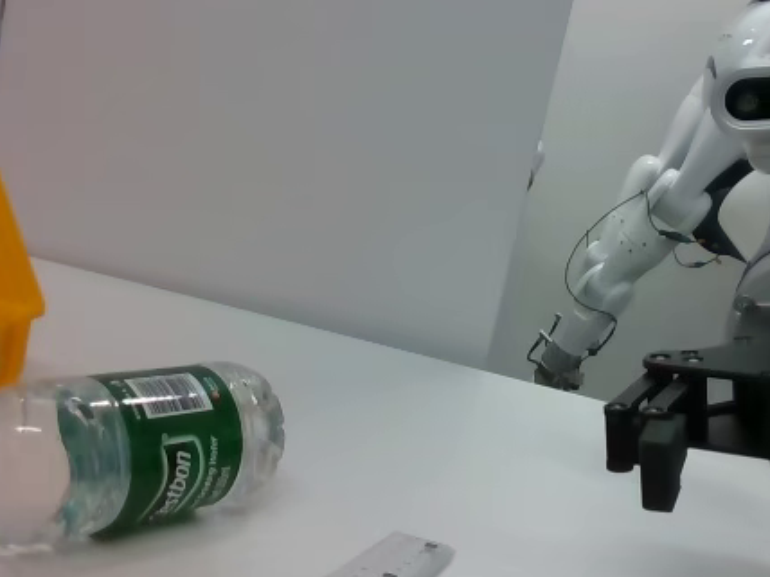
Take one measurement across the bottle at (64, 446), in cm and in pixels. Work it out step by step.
Actual size ≈ 5.8 cm
Edges: (58, 380), (74, 537)
Size in the image = √((74 - 58)² + (537 - 380)²) = 158 px
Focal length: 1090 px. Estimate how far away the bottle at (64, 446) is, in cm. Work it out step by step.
Distance from the camera = focal length · actual size / size in the image = 1090 · 5.8 / 158 = 40.0 cm
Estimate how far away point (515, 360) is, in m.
2.54
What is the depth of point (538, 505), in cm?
55.3
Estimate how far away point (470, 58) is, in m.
0.77
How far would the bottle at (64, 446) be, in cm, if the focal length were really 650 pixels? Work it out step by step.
Distance from the camera = focal length · actual size / size in the image = 650 · 5.8 / 158 = 23.9 cm
